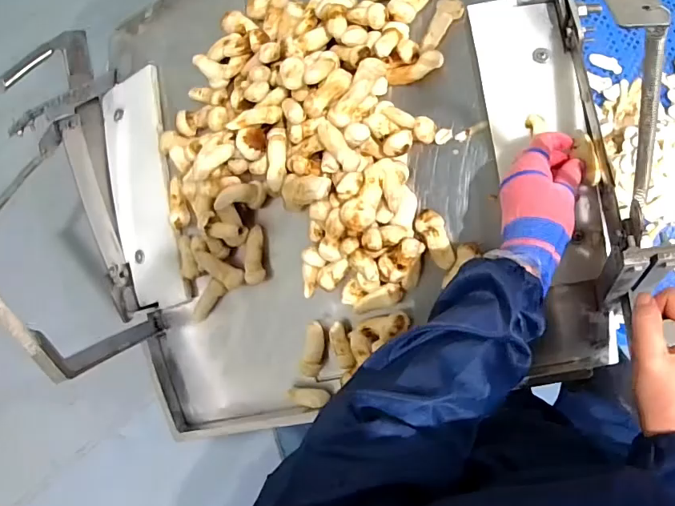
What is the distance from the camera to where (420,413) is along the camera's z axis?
0.323 metres

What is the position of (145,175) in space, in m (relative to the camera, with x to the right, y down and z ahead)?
(-0.251, -0.106, 0.596)

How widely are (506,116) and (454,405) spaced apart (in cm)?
29.6

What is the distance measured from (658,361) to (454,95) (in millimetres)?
346

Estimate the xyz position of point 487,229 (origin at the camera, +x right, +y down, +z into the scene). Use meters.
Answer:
(0.154, -0.026, 0.499)

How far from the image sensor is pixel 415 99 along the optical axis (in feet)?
1.712

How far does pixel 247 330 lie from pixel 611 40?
2.176 ft

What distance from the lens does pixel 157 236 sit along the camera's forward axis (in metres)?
0.600

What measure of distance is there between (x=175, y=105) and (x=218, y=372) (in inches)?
14.36

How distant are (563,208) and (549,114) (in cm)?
12.3

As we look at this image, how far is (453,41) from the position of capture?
49.2cm

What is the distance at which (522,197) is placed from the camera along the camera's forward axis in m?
0.403

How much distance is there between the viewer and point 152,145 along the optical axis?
589mm

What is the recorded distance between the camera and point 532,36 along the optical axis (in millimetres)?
450

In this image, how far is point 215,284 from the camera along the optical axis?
1.921 feet

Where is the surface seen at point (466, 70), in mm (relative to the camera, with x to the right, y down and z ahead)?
(120, -197, 489)

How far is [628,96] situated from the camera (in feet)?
2.059
